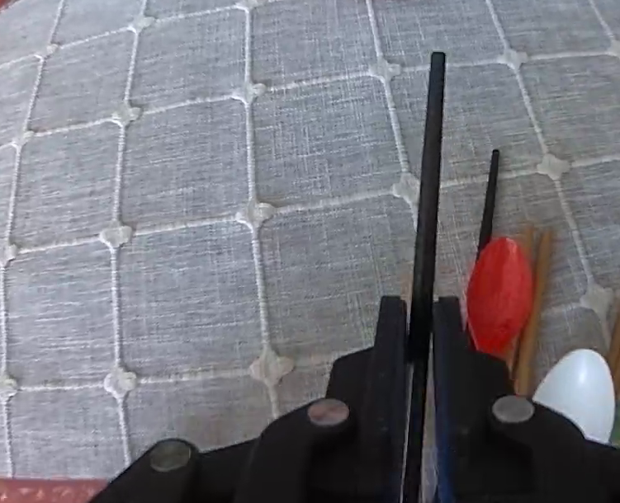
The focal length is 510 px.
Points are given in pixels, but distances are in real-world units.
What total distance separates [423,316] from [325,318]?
106 mm

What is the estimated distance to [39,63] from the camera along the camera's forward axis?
0.989 ft

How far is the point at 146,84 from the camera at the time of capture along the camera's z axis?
0.924 feet

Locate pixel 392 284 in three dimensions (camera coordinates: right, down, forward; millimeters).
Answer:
(37, 15, 227)

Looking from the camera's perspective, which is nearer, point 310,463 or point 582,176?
point 310,463

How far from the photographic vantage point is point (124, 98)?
280 mm

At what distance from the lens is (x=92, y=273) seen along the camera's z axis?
9.68 inches

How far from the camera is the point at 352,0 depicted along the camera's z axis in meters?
0.288

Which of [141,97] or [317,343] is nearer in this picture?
[317,343]

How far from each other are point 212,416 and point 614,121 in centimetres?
25.7

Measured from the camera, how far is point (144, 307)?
237 mm

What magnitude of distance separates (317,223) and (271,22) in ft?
0.446

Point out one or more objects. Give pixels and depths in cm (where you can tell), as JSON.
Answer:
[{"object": "black chopstick", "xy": [430, 195]}, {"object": "grey checked tablecloth", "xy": [177, 162], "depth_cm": 26.1}]

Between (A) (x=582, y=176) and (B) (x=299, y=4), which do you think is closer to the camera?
(A) (x=582, y=176)

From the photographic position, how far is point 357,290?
0.746 ft

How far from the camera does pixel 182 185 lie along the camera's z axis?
0.839 ft

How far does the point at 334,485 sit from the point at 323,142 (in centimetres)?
20.4

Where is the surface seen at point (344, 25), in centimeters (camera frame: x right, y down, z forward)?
(1.7, -13.4, 28.1)
